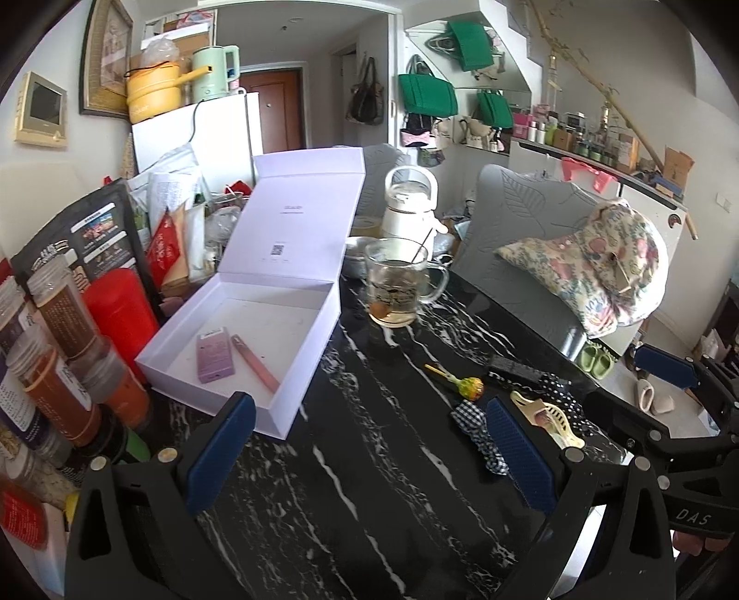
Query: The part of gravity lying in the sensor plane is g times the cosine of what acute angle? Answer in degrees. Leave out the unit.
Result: 35
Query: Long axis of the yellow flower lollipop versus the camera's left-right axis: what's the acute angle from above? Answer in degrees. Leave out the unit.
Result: 34
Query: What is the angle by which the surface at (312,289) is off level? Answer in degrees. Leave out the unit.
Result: 90
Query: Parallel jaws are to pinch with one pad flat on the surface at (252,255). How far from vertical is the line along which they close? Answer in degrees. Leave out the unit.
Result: 34
